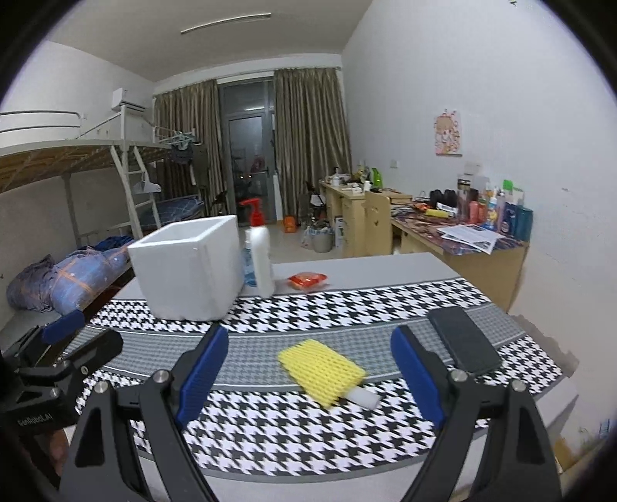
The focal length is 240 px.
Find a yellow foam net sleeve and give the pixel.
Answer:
(321, 372)

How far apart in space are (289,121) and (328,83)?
0.958 meters

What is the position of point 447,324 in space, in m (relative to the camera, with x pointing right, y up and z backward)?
(0.226, -0.101, -0.329)

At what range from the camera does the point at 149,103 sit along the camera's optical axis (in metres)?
2.694

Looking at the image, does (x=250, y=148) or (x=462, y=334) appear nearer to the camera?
(x=462, y=334)

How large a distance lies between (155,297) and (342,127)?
12.523 ft

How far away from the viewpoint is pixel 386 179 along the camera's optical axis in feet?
7.658

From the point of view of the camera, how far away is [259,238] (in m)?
0.424

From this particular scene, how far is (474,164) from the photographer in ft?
3.322

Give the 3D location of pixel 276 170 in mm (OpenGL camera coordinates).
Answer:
(-523, 1503, -3640)

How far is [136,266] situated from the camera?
1.162 ft

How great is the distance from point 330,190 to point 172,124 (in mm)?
2983

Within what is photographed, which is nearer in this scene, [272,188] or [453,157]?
[453,157]

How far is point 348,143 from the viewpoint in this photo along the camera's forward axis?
135.69 inches

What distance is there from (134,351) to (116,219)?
314.2 centimetres

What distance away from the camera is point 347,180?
2834mm

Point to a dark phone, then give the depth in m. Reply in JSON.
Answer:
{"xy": [463, 340], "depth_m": 0.289}

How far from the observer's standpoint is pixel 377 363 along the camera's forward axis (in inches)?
11.61

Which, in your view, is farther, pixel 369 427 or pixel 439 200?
pixel 439 200
